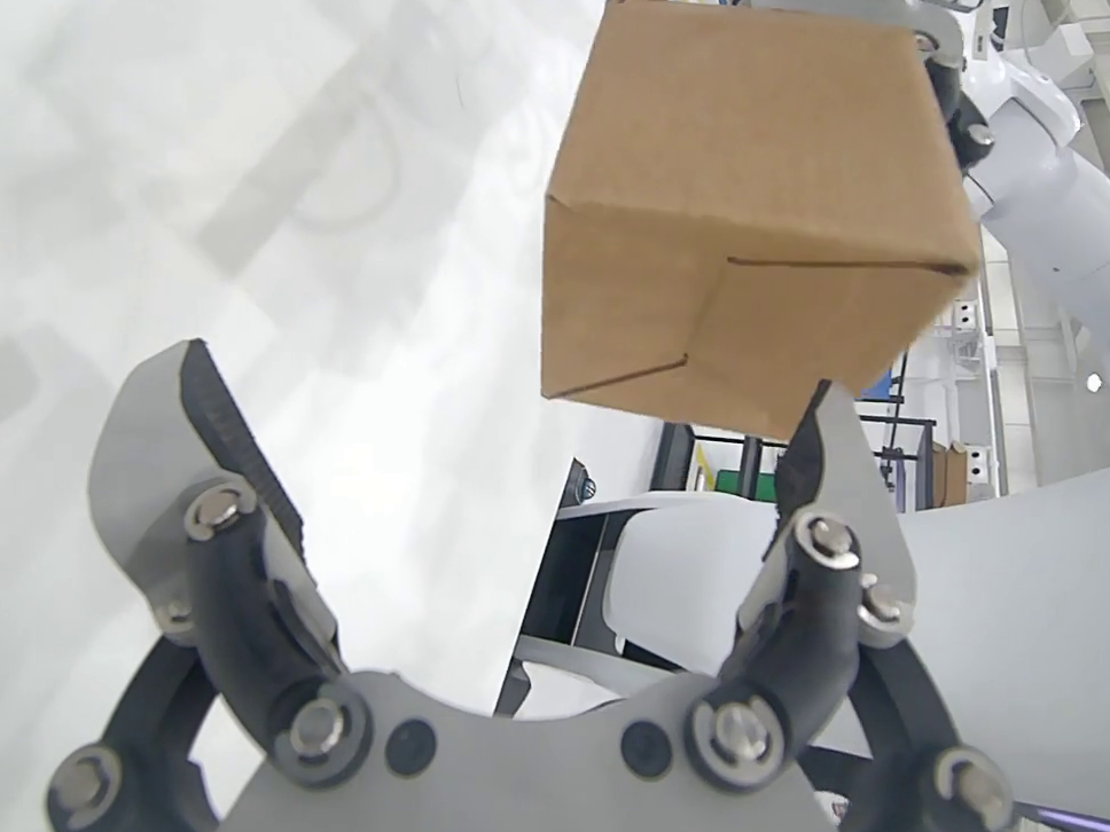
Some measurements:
What depth would a depth sensor at the camera report for the brown cardboard carton at 758,214 in inches? Leave out the unit.
3.9
What's the minimum gripper opening that fits around the brown cardboard carton at 758,214 in inches? Leave out the unit.
3.1
